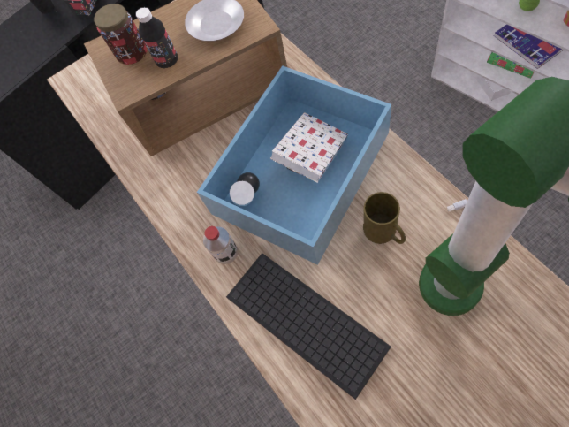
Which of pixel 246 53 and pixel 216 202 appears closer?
pixel 216 202

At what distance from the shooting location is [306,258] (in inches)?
43.58

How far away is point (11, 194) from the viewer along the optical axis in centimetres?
246.9

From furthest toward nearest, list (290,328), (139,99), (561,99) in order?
(139,99) → (290,328) → (561,99)

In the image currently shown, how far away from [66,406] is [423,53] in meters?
2.346

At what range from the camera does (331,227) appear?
1078 mm

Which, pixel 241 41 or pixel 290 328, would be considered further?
pixel 241 41

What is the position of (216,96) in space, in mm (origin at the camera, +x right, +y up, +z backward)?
(-190, 325, -1335)

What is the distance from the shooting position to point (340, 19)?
266.0 centimetres

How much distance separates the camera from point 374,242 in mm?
1107

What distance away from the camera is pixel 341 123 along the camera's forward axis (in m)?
1.255

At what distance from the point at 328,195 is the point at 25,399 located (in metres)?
1.659

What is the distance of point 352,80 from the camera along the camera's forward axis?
8.114 ft

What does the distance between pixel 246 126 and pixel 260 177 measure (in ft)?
0.450

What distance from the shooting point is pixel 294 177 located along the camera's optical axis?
1.207 meters

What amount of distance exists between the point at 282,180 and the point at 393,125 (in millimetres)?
1291

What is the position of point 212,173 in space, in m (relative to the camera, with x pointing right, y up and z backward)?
(-0.165, 0.092, -1.107)
